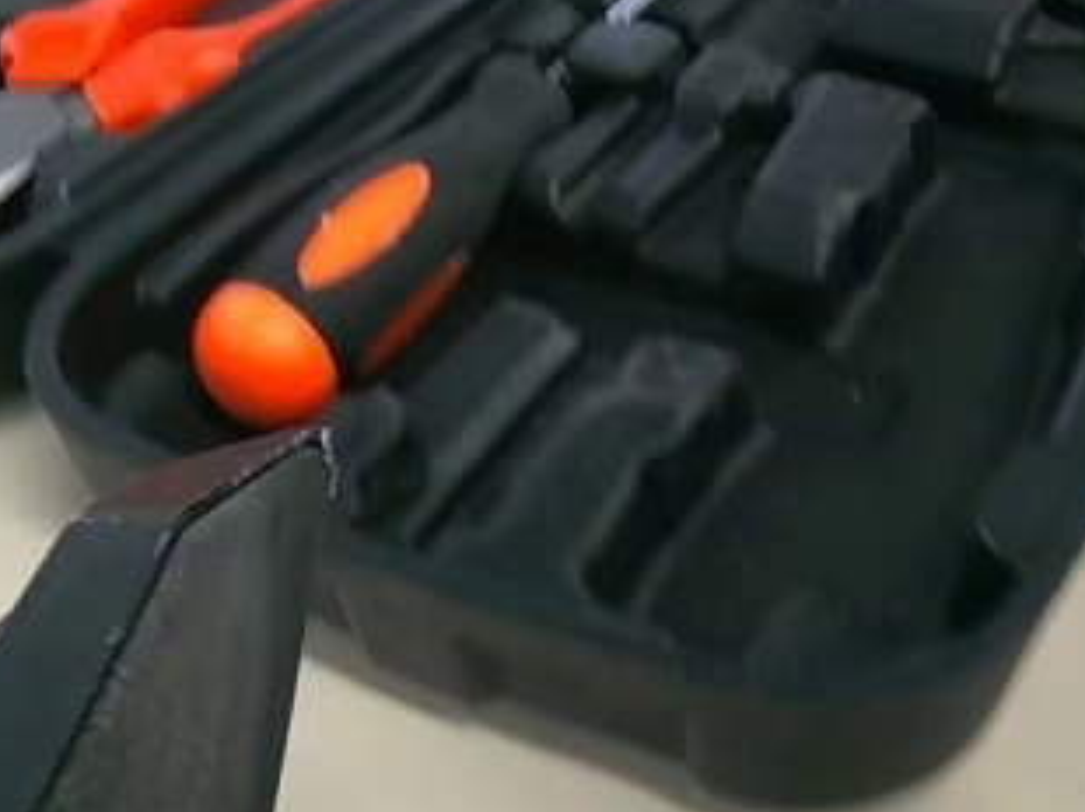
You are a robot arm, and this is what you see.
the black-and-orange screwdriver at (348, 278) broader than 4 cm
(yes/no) No
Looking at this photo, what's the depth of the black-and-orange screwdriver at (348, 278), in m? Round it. 0.20 m
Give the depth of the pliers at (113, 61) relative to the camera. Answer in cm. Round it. 24 cm
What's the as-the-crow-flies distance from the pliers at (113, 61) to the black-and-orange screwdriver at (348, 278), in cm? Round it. 8 cm
